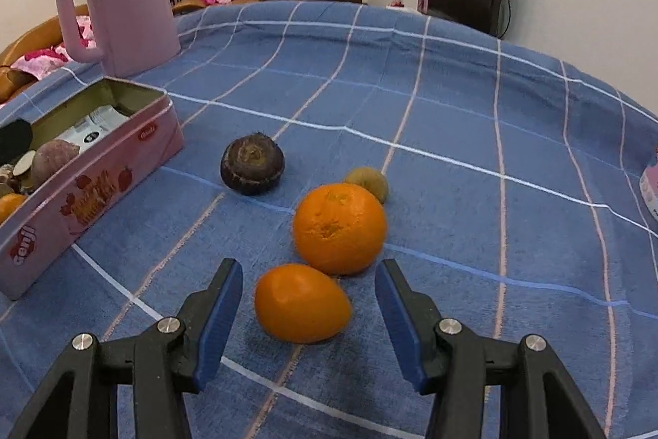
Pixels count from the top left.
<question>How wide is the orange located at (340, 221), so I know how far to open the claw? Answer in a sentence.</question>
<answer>A grasp on the orange located at (340, 221) requires a jaw opening of about 4.4 cm.</answer>
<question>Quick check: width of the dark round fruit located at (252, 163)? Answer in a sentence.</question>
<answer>For the dark round fruit located at (252, 163), the width is 3.9 cm.</answer>
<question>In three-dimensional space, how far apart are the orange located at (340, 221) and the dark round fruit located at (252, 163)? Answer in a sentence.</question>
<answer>Measured in 3D, the distance from the orange located at (340, 221) to the dark round fruit located at (252, 163) is 7.8 cm.</answer>
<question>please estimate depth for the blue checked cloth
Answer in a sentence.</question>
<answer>The depth at the blue checked cloth is 21.2 cm.</answer>
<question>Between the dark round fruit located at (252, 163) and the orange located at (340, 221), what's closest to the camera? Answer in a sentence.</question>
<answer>Looking at the dark round fruit located at (252, 163) and the orange located at (340, 221), what sits nearer the lens is the orange.</answer>
